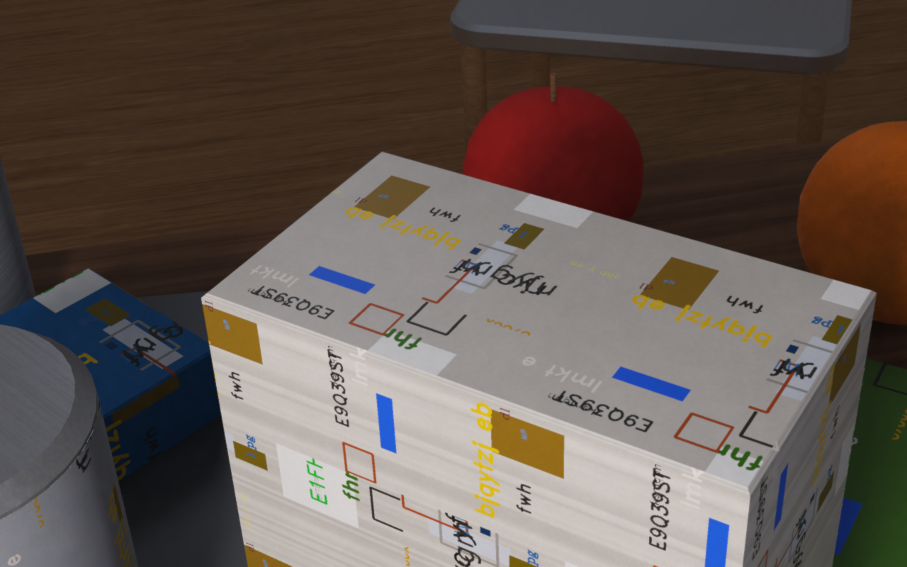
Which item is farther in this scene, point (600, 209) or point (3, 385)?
point (600, 209)

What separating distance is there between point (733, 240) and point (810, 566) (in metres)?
0.300

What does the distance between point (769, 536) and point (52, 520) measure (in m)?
0.156

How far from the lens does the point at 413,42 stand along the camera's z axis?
102.73 inches

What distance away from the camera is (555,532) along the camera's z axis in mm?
234

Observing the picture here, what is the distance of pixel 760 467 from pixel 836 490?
0.200 ft

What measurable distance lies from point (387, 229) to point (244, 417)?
43 millimetres

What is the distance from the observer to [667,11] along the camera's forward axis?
160.6 centimetres

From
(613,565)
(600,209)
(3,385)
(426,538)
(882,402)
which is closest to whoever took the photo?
(613,565)

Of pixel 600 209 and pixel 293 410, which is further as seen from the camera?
pixel 600 209

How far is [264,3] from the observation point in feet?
9.089

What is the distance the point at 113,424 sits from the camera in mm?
442

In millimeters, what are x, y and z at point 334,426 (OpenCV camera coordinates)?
(-21, 25, 251)

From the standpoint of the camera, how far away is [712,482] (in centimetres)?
20.9

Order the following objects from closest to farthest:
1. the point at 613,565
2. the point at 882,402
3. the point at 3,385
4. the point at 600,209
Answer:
1. the point at 613,565
2. the point at 3,385
3. the point at 882,402
4. the point at 600,209

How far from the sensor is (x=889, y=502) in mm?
418

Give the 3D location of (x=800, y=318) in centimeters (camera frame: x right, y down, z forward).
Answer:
(5.8, 0.6, 23.9)

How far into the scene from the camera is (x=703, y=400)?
8.78 inches

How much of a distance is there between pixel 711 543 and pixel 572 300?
5.0cm

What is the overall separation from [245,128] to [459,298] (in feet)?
7.108

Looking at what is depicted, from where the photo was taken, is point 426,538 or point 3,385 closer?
point 426,538

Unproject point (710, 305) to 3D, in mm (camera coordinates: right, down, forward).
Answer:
(43, 4, 243)

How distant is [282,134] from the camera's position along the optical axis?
2351mm
